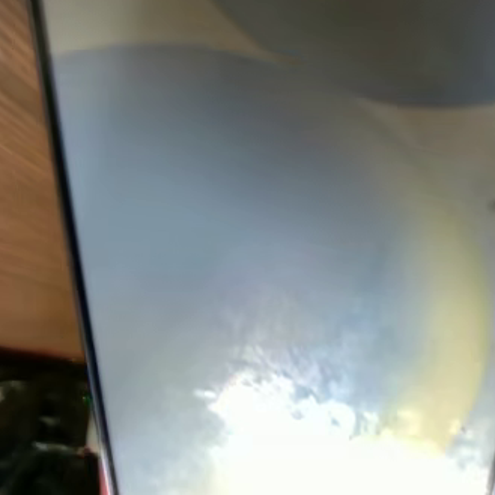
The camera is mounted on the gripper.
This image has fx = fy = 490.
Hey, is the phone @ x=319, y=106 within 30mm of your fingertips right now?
no

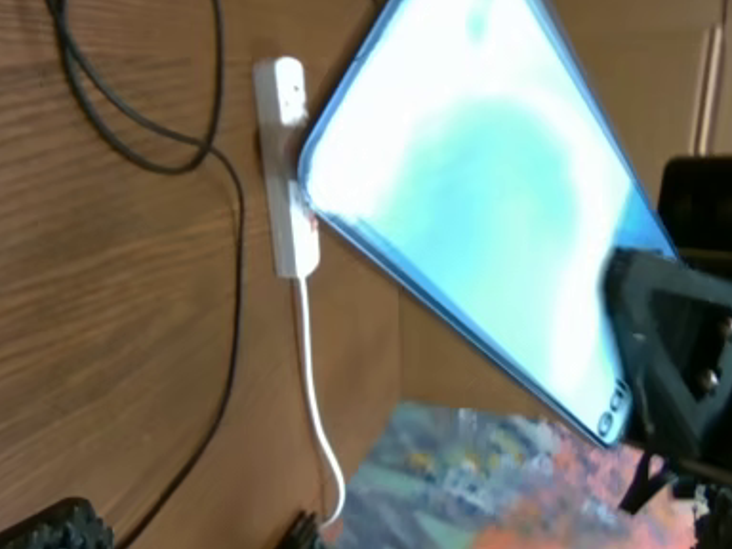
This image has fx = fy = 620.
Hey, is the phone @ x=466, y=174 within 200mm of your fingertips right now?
yes

